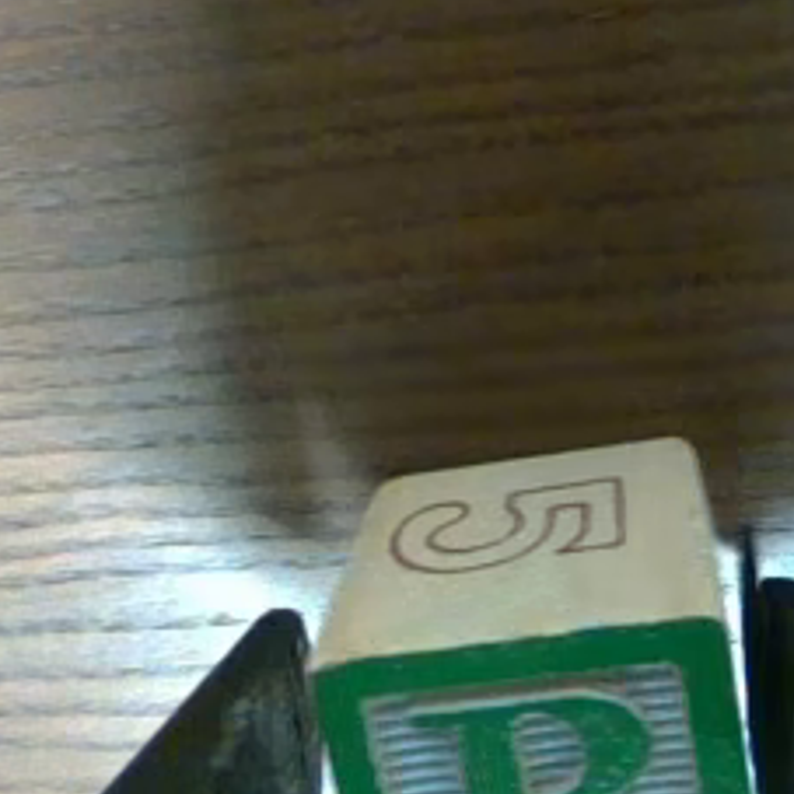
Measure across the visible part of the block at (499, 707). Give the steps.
True size ≈ 2.9 cm
Edge pixels: (325, 732), (733, 674)
Apparent size = sqrt((733 - 325)^2 + (732 - 674)^2) = 412 px
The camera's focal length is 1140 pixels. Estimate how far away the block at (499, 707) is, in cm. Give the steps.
Depth = focal length * true size / apparent size = 1140 * 2.9 / 412 = 8.0 cm
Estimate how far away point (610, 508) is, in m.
0.095
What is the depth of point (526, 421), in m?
0.107
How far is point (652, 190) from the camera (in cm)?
10.0
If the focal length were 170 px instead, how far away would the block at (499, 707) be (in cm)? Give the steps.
Depth = focal length * true size / apparent size = 170 * 2.9 / 412 = 1.2 cm
